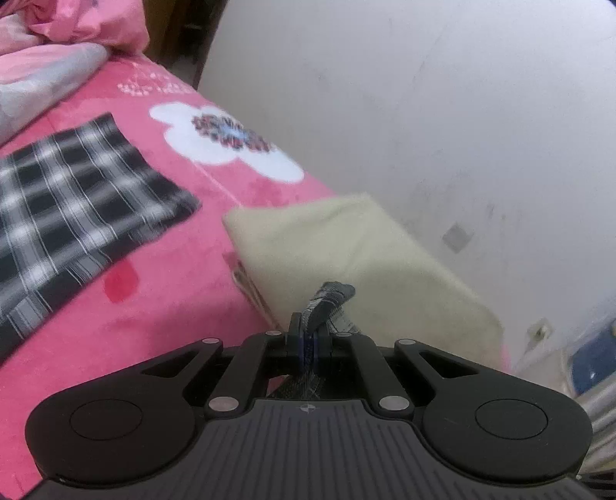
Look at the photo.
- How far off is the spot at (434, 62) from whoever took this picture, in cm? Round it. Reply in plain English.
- I'd say 79 centimeters.
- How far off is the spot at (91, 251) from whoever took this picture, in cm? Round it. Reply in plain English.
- I'd say 19 centimeters.
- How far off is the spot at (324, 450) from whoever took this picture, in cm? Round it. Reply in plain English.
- I'd say 5 centimeters.
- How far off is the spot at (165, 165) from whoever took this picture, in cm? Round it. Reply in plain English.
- I'd say 31 centimeters.
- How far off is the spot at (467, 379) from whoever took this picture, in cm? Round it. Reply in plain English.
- I'd say 6 centimeters.
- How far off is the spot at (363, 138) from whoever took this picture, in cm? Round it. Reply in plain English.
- I'd say 107 centimeters.
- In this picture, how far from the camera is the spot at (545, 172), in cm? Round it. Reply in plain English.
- Somewhere near 70 centimeters.
